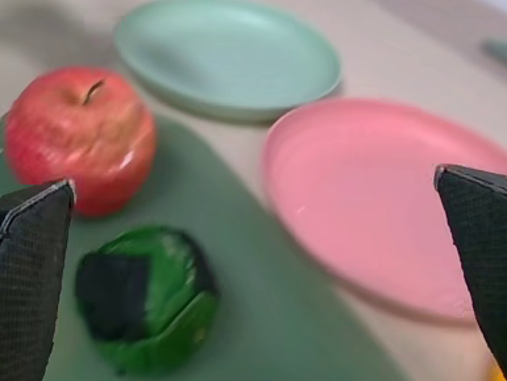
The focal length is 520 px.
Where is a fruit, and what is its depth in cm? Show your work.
Position in the image: (80, 127)
Endpoints: (17, 100), (149, 170)
Span in the image = √((149 − 17)² + (170 − 100)²) = 149 px
Real span ≈ 7.5 cm
Distance from the camera = focal length × real span ÷ span in the image = 520 × 7.5 ÷ 149 = 26.2 cm
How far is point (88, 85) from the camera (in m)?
0.270
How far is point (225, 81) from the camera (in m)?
0.425
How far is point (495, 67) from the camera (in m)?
0.542
